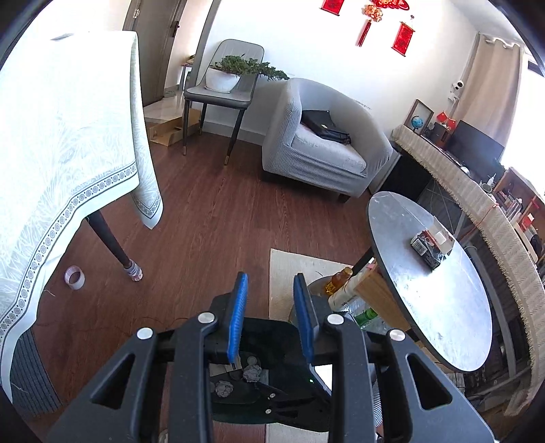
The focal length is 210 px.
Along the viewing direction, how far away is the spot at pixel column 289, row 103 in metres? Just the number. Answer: 0.89
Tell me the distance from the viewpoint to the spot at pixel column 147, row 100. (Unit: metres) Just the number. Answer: 1.79
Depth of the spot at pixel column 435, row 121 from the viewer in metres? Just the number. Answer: 1.33
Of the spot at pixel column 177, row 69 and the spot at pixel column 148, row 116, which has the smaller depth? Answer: spot at pixel column 148, row 116
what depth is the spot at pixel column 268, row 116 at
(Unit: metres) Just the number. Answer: 1.51
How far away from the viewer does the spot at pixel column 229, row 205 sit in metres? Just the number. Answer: 1.05
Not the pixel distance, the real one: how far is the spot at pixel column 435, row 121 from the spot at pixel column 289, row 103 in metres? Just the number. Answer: 1.58
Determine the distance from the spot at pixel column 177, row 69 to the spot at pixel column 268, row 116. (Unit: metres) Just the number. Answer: 1.90
